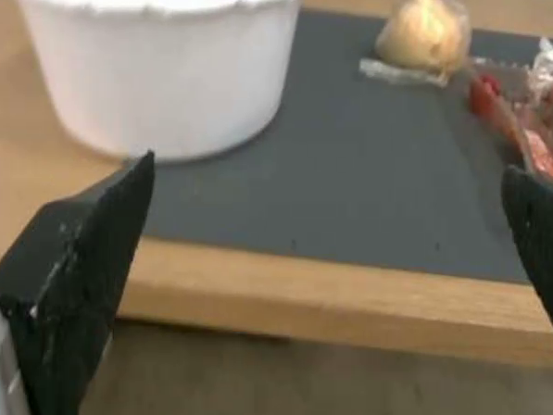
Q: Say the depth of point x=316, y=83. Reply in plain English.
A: 43.0 centimetres, roughly.
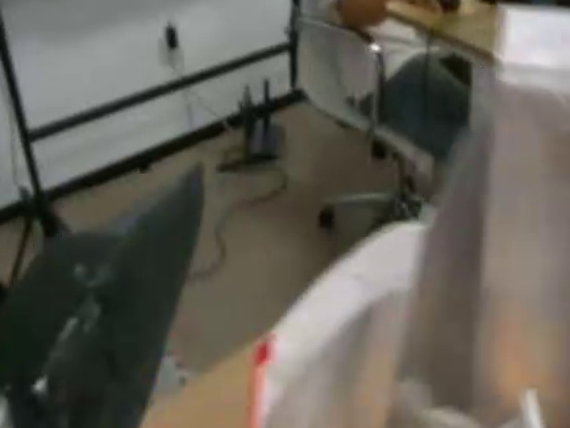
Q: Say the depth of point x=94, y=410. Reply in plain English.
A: 9.8 centimetres, roughly.
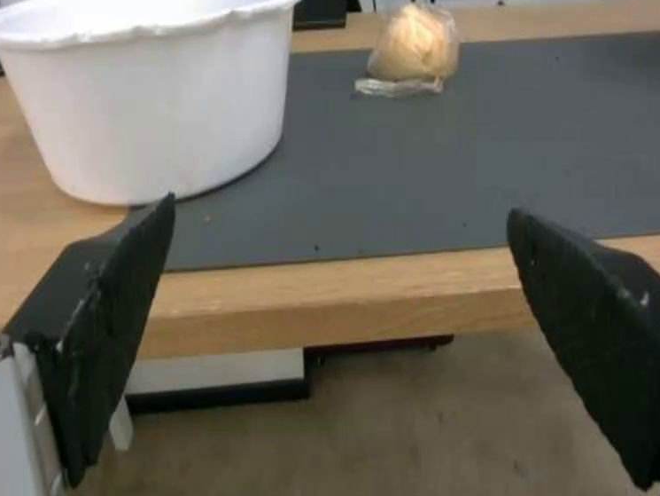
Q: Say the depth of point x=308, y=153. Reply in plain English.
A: 34.4 centimetres, roughly.
